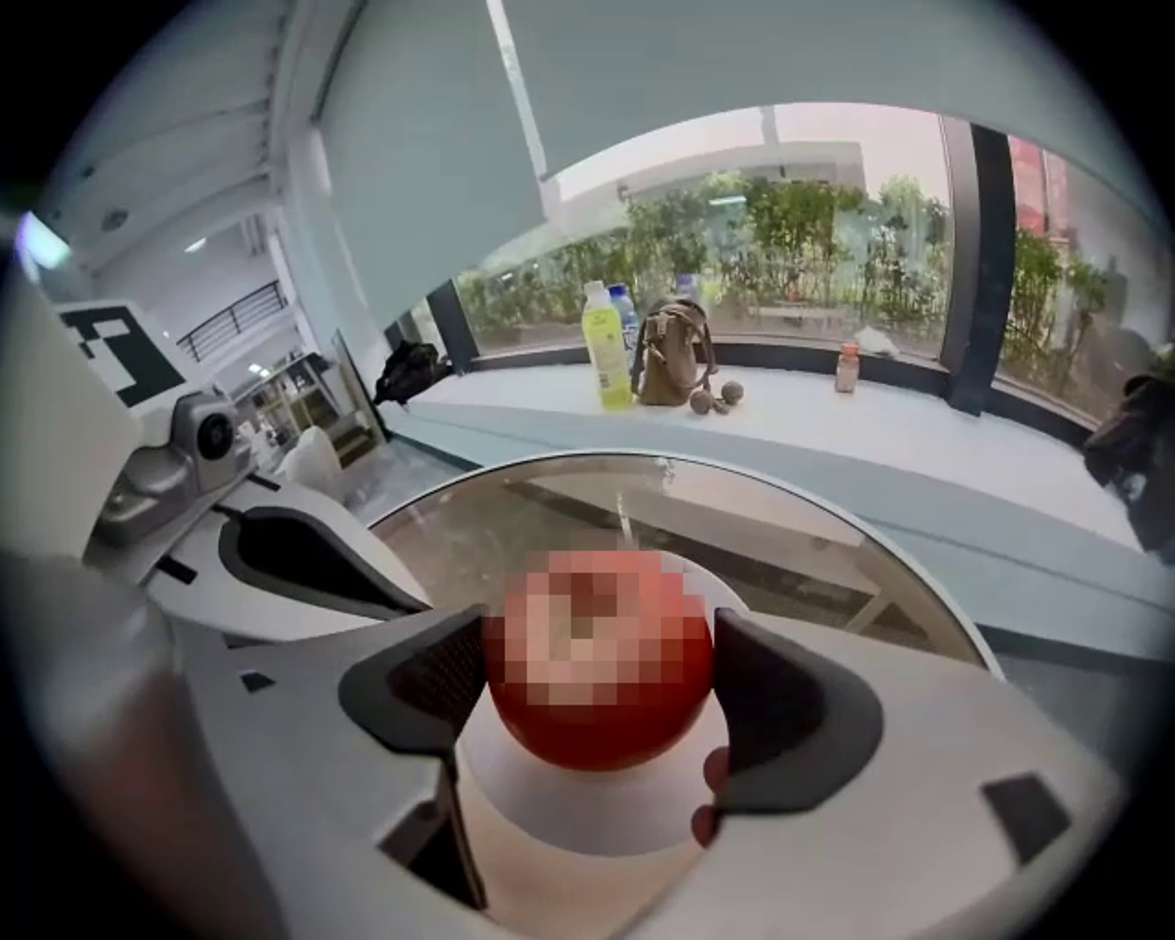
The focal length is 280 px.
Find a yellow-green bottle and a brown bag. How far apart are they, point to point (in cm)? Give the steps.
Yellow-green bottle: at (601, 318), depth ~ 46.5 cm
Brown bag: at (674, 324), depth ~ 43.1 cm
Gap in the image plane ~ 12.7 cm
Depth gap = 46.5 - 43.1 = 3.4 cm
Distance = sqrt(gap in the image plane**2 + depth gap**2) = sqrt(12.7**2 + 3.4**2) = 13.1 cm
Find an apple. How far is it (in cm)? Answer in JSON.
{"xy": [601, 647], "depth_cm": 6.5}
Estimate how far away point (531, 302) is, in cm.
105.1
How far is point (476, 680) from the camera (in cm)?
7.3
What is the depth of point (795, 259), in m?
0.48
